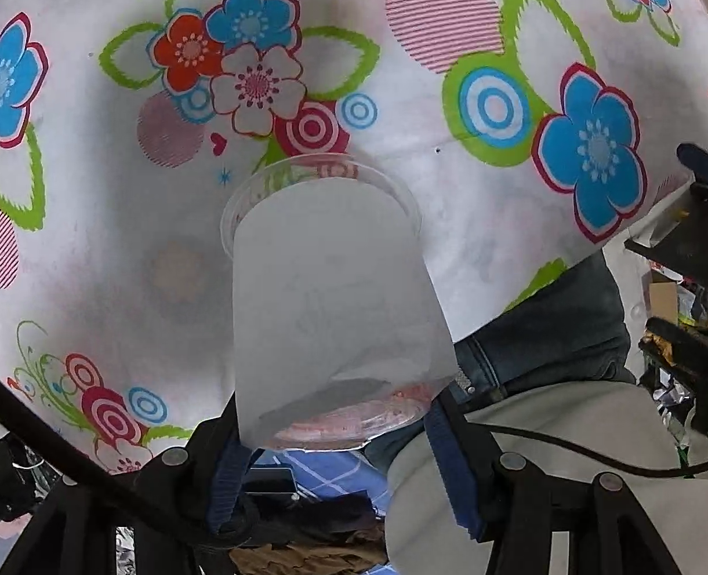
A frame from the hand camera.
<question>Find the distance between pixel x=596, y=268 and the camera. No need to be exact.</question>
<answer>Its depth is about 320 millimeters.</answer>
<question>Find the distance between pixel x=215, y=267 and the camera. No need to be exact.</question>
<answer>Its depth is about 160 millimeters.</answer>
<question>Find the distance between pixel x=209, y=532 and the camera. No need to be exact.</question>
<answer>Its depth is about 59 millimeters.</answer>
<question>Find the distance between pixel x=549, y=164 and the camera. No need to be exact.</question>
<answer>Its depth is about 153 millimeters.</answer>
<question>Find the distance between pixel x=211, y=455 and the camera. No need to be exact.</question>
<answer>Its depth is about 75 millimeters.</answer>
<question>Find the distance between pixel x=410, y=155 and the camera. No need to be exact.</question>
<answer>Its depth is about 149 millimeters.</answer>
